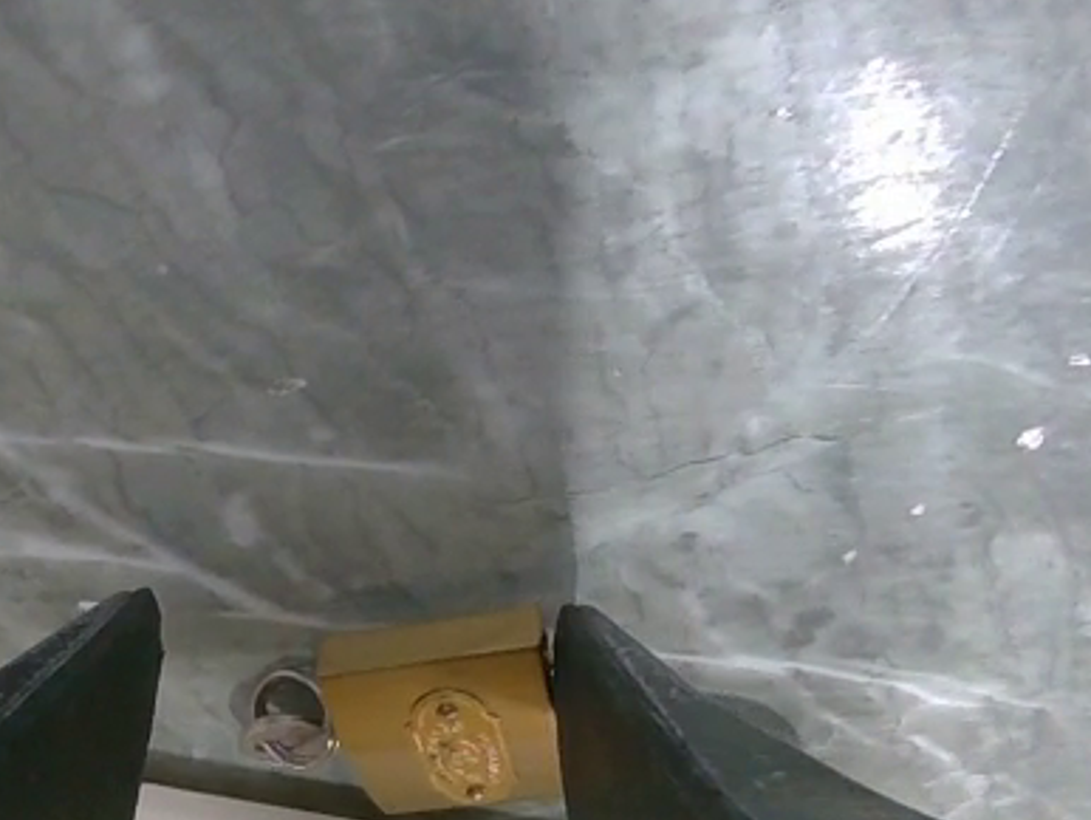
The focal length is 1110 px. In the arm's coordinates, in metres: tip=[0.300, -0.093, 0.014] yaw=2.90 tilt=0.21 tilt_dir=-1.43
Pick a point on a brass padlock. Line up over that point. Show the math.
Brass padlock: at (442, 716)
Where the gripper would land: (361, 619)
Offset right in the picture: about 0.011 m
Offset up in the picture: about -0.013 m
Picture right, in the arm's axes = (cos(yaw), sin(yaw)) = (cos(2.90), sin(2.90)) = (-0.971, 0.239)
Picture up, in the arm's axes = (-sin(yaw), cos(yaw)) = (-0.239, -0.971)
Move = offset right * picture right + offset up * picture up = 0.011 * (-0.971, 0.239) + (-0.013) * (-0.239, -0.971) = (-0.008, 0.015) m
Goal = tip + move = (0.300, -0.093) + (-0.008, 0.015) = (0.292, -0.078) m
Distance to move = sqrt((-0.008)^2 + 0.015^2) = 0.017 m
Lined up already (within 0.02 m)? 0.017 < 0.02, so yes
